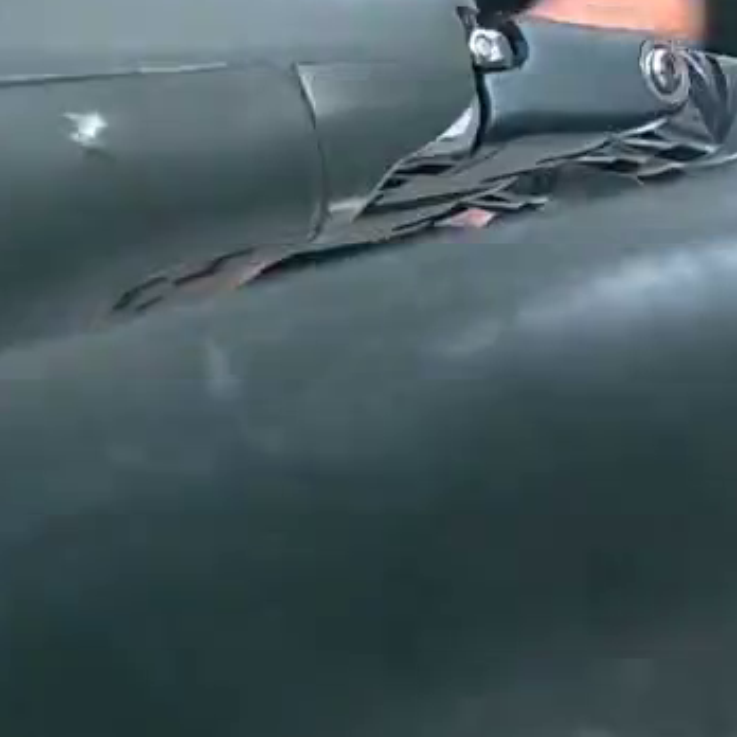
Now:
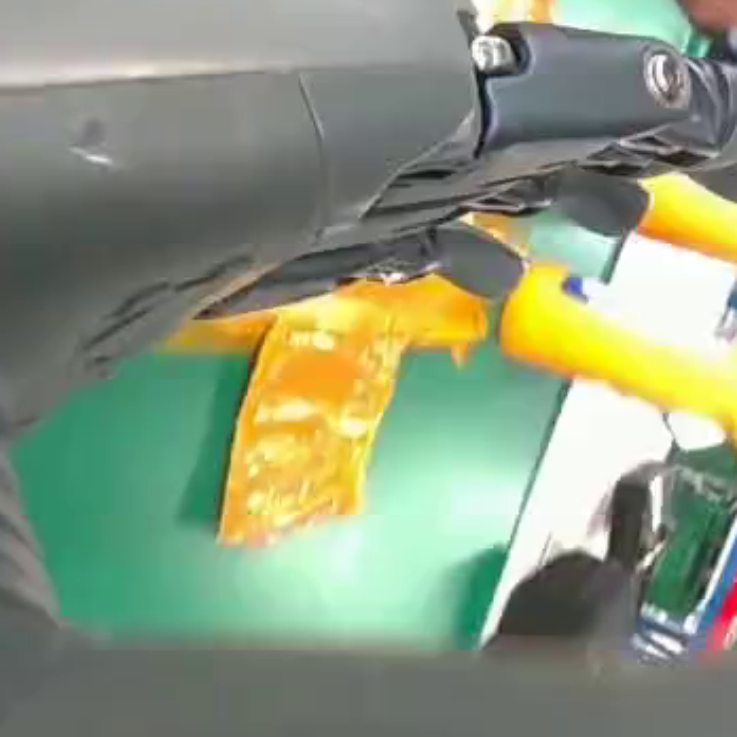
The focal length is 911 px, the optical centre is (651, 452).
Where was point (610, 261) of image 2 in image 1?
hidden
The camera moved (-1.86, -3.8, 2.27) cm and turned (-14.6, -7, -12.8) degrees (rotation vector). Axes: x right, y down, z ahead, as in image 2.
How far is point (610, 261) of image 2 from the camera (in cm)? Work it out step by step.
Match in image 1: hidden, so can't triangulate
Depth by eye ≈ 82.4 cm
